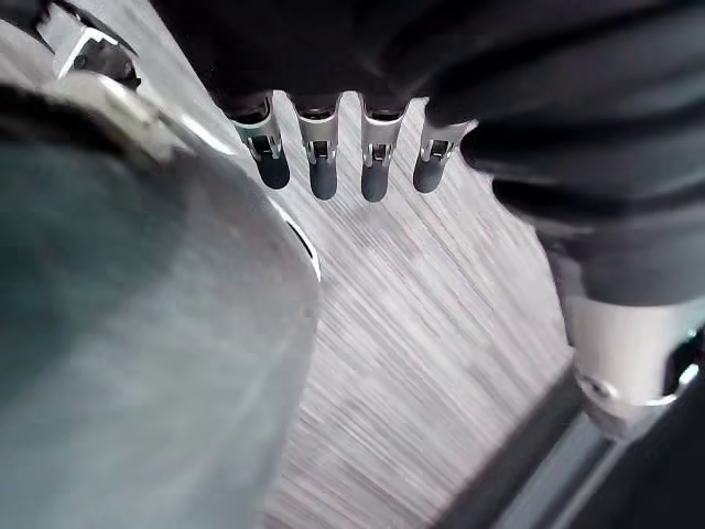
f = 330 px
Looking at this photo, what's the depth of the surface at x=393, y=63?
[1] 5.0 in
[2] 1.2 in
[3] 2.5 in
[3] 2.5 in
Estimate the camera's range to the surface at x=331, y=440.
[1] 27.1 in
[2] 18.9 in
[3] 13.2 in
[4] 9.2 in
[1] 27.1 in
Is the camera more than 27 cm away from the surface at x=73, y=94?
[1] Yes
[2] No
[2] No
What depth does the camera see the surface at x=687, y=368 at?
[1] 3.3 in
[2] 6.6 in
[1] 3.3 in
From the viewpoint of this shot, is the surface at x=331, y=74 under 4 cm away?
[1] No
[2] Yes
[1] No
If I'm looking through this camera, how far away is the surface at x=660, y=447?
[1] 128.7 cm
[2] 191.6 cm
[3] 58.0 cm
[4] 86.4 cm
[4] 86.4 cm
